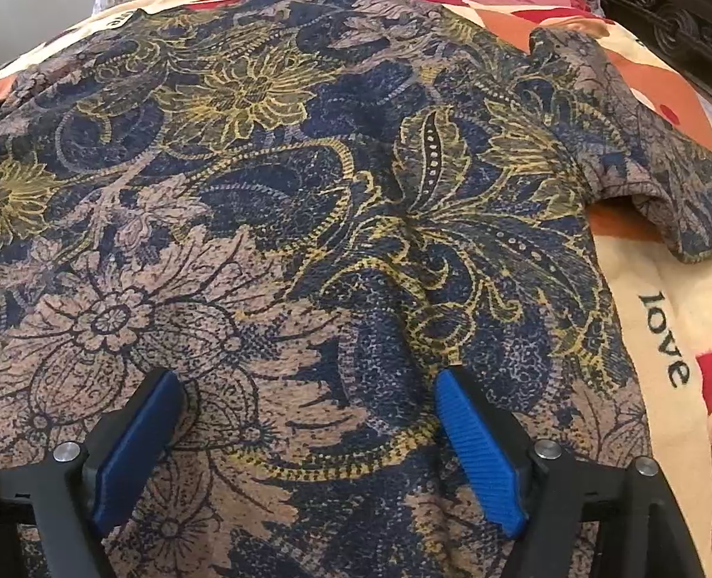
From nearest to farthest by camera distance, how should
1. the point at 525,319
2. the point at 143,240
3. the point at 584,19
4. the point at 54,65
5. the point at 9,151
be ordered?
the point at 525,319
the point at 143,240
the point at 9,151
the point at 54,65
the point at 584,19

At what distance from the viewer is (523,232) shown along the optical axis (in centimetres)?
13.7

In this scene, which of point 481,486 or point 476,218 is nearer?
point 481,486

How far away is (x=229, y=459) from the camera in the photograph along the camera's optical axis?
0.308 feet

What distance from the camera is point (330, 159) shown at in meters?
0.16

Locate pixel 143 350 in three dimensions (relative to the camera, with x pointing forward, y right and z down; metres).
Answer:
(0.111, -0.068, 0.021)

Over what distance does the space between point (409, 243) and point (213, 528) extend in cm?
11.0

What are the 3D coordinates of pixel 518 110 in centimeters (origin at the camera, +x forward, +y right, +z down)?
(16.5, 8.3, -8.6)

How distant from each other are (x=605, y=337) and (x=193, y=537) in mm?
142

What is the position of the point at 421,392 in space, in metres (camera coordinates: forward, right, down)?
(0.108, 0.019, 0.030)

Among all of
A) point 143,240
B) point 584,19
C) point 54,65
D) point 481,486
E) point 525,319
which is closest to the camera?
point 481,486

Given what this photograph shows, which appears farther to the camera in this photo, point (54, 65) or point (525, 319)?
point (54, 65)

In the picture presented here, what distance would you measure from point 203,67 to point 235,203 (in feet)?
0.40

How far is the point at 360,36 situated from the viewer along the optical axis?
0.628ft

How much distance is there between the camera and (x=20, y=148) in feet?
0.59

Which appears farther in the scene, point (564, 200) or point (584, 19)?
point (584, 19)

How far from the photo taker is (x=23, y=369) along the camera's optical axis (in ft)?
0.33

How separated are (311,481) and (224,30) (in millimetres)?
266

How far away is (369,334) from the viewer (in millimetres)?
117

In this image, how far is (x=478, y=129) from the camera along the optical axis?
161mm

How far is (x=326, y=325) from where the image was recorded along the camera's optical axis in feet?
0.39

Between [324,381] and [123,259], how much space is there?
9.6cm

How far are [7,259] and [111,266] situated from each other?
0.259 ft
